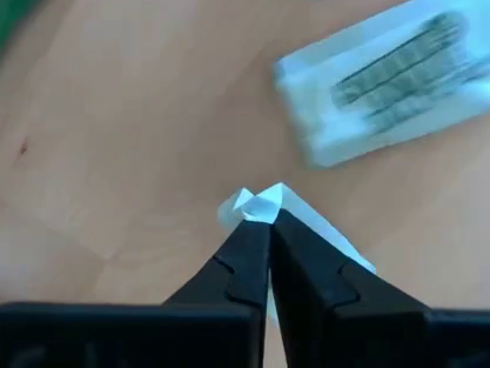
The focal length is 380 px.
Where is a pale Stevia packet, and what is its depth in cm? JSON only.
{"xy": [416, 69], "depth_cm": 10.2}
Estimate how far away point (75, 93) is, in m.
0.10
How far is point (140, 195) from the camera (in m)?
0.11
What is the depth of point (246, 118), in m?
0.11
